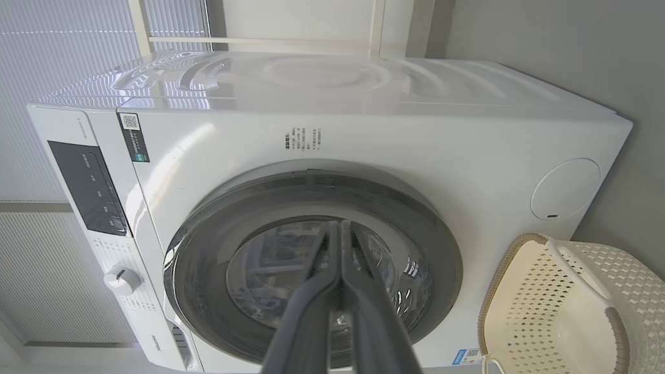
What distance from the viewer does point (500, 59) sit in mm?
707

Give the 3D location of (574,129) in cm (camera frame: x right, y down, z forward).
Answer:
(31.4, -7.4, 39.5)

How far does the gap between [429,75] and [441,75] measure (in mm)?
24

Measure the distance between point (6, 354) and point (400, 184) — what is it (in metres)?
2.53

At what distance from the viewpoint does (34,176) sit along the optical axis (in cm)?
131.5

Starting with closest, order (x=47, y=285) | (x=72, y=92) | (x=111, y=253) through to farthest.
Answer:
(x=72, y=92) < (x=111, y=253) < (x=47, y=285)

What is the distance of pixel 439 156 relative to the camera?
0.41m

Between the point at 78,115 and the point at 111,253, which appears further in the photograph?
the point at 111,253

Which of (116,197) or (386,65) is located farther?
(386,65)

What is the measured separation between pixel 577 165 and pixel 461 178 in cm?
16.1

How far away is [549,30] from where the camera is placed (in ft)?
1.84

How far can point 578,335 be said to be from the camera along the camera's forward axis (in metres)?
0.52

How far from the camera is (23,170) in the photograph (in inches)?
51.10

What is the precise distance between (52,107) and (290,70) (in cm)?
37.0

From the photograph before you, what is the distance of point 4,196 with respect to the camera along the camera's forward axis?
136.2 cm

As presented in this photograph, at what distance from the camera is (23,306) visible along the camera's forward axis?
1.68m

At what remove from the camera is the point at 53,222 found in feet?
4.58

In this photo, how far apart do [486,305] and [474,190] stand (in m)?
0.25

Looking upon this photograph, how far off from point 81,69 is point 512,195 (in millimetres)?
1416

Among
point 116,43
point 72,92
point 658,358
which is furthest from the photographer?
point 116,43

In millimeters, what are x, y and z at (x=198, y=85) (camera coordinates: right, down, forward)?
(-207, -157, 479)

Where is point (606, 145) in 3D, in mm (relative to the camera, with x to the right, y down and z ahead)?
(369, -55, 408)

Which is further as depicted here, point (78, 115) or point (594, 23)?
point (594, 23)
